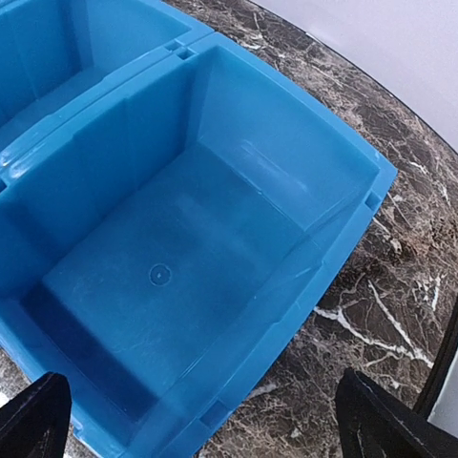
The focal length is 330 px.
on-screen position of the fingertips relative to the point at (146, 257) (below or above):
below
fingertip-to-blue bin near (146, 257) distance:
16.1 cm
